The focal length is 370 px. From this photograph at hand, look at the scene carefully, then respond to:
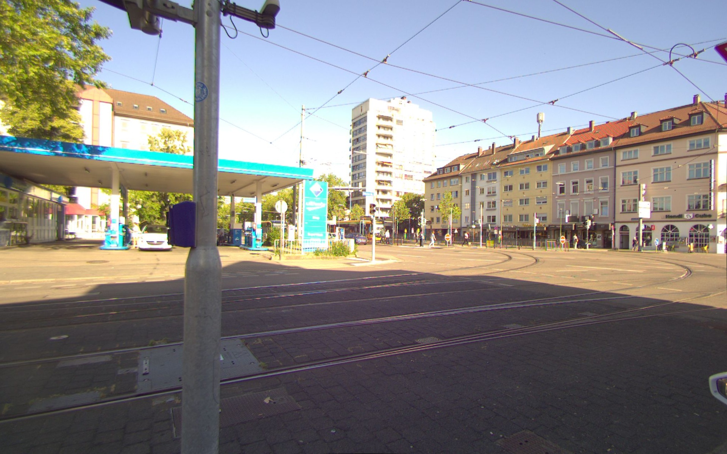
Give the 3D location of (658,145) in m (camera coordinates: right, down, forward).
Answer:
(39.52, -11.02, 50.43)

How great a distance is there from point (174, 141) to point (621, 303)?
204ft

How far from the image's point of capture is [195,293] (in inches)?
308

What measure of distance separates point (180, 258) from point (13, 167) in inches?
631

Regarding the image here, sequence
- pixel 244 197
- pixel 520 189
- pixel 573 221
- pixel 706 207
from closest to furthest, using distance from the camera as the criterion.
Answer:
pixel 244 197 < pixel 706 207 < pixel 573 221 < pixel 520 189

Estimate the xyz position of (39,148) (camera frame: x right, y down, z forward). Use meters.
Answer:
(-15.25, -3.67, 17.38)

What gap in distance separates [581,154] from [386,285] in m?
61.4

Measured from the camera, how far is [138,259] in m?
15.7

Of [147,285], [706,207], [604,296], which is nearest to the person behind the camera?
[604,296]

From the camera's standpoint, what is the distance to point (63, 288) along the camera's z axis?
27.7 ft

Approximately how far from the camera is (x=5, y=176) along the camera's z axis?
71.5 feet

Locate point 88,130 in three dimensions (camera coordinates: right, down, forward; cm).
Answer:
(-3574, -1223, 4787)

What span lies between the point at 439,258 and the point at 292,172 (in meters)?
10.6

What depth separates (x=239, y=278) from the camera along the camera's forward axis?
35.1 ft

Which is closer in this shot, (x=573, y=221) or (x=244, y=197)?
(x=244, y=197)

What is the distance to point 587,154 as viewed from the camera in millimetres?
58200

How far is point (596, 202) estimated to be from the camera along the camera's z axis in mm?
56939

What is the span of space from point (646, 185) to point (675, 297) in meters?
54.1

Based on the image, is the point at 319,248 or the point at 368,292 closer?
the point at 368,292

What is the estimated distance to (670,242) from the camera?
48.9 m

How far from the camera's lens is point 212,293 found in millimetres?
7791

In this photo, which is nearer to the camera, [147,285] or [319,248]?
[147,285]

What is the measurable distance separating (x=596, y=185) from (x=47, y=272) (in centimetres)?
6435
